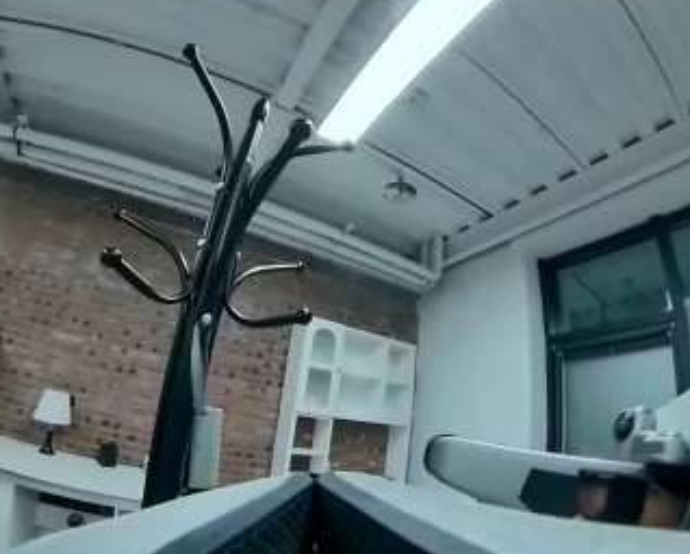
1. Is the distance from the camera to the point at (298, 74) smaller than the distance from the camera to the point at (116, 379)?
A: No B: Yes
B
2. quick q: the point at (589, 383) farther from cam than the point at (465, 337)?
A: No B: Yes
A
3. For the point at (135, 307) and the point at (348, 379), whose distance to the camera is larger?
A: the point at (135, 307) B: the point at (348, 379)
B
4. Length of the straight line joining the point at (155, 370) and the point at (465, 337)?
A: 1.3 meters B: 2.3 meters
B
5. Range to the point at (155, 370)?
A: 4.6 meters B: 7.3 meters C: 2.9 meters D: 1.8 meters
D
